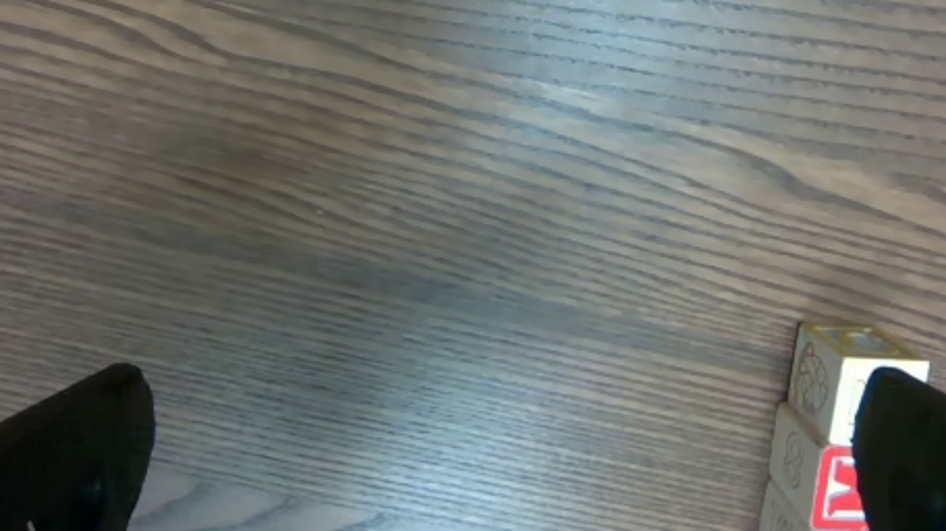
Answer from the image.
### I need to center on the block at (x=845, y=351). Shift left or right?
right

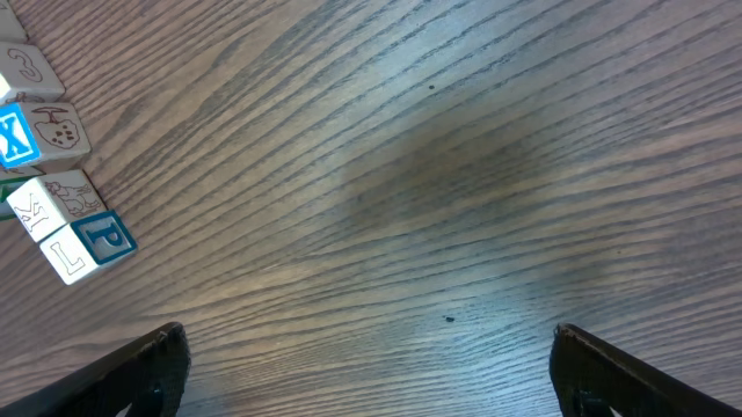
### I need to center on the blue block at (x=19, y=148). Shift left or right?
left

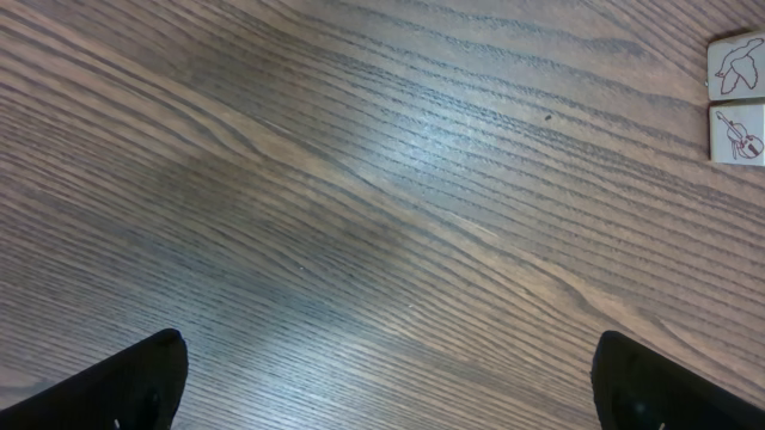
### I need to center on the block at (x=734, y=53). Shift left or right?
right

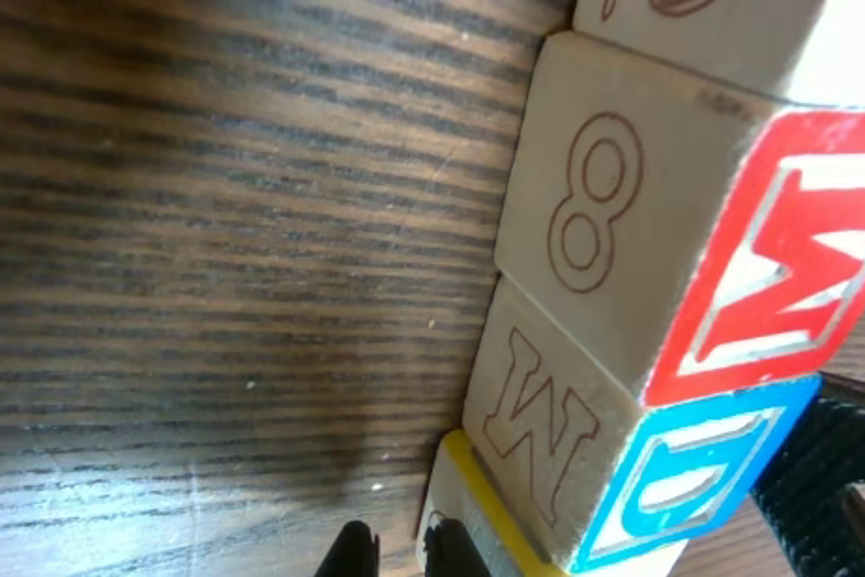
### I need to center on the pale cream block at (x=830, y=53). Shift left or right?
right

